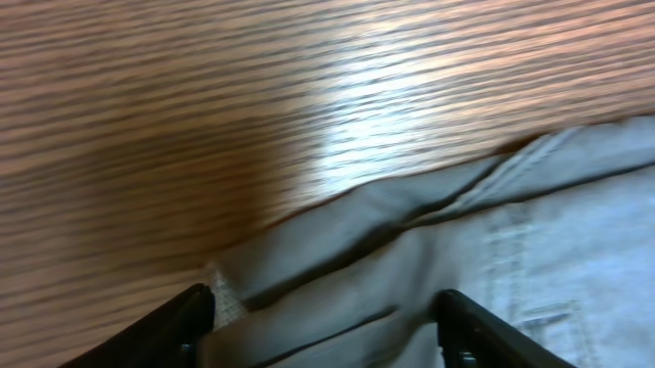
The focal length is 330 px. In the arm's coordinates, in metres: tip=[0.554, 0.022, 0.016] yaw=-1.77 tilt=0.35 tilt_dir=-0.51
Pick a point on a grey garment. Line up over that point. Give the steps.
Grey garment: at (519, 228)
Where the gripper would land: (321, 284)
Offset right in the image ≈ 0.068 m
Offset up in the image ≈ 0.017 m
Image right, in the arm's axes = (cos(yaw), sin(yaw)) = (cos(-1.77), sin(-1.77)) = (-0.198, -0.980)
Image up, in the arm's axes = (-sin(yaw), cos(yaw)) = (0.980, -0.198)
Move = offset right * image right + offset up * image up = 0.068 * (-0.198, -0.980) + 0.017 * (0.980, -0.198) = (0.003, -0.070) m
New position = tip + move = (0.554, 0.022) + (0.003, -0.070) = (0.557, -0.048) m
Length of the move = sqrt(0.003^2 + (-0.070)^2) = 0.070 m
Lined up before moving (within 0.02 m)? 0.070 >= 0.02, so no
